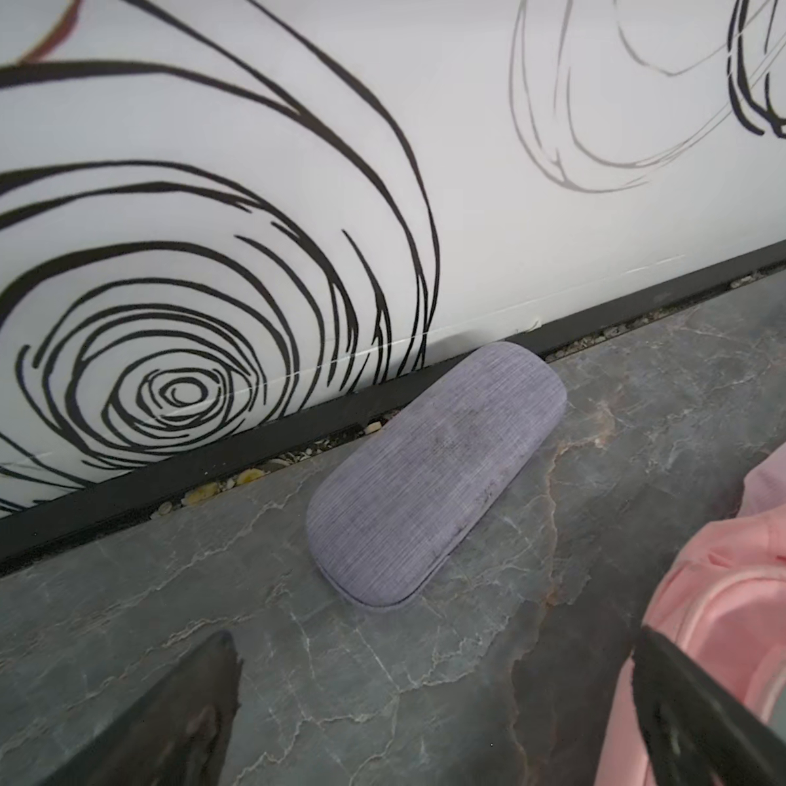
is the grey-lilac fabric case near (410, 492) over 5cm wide Yes.
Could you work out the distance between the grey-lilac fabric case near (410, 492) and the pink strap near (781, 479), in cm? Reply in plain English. I'd say 23.5cm.
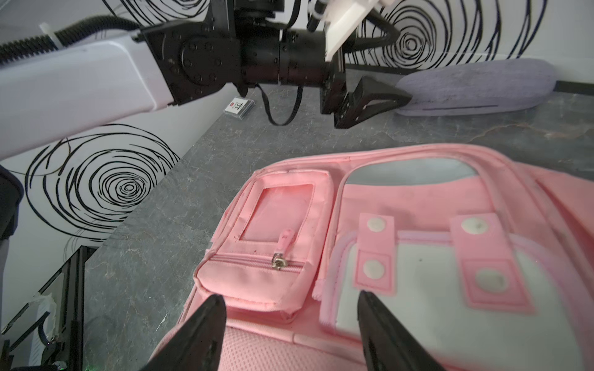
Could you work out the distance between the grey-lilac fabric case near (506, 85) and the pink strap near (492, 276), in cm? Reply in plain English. I'd say 23.6cm.
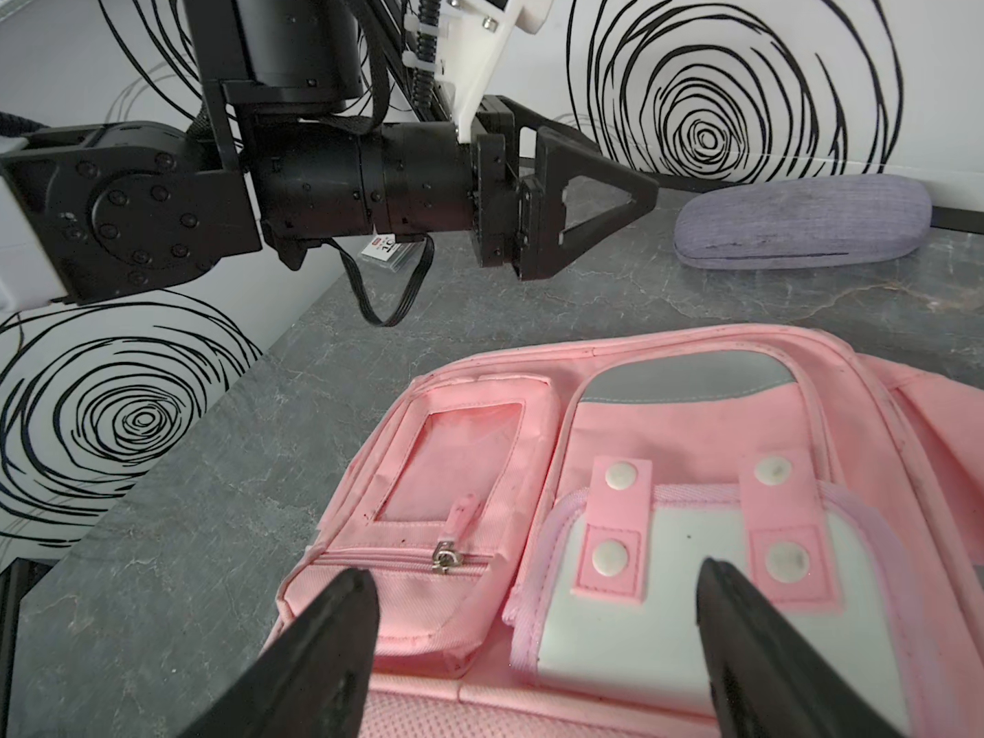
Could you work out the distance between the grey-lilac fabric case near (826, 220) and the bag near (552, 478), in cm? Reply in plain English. I'd say 24.2cm.
